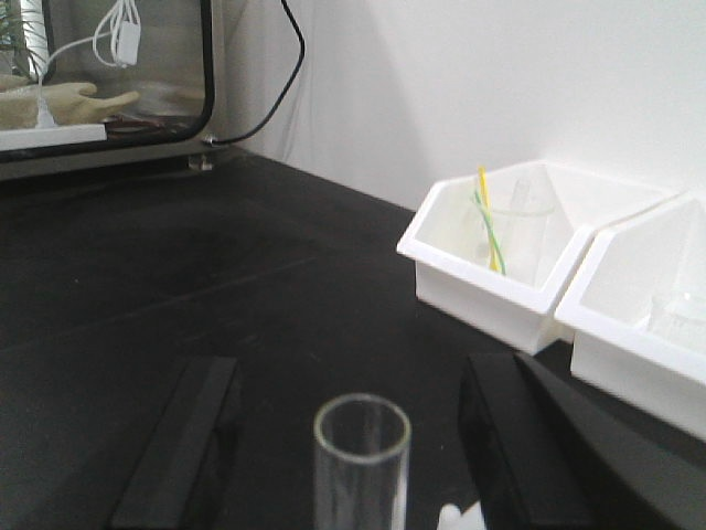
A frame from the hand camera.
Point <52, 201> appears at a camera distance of 78.0 centimetres.
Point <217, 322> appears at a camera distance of 52.0 centimetres.
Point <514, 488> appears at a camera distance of 7.9 centimetres.
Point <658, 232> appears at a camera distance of 47.9 centimetres.
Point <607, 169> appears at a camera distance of 59.5 centimetres.
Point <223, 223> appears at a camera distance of 75.6 centimetres.
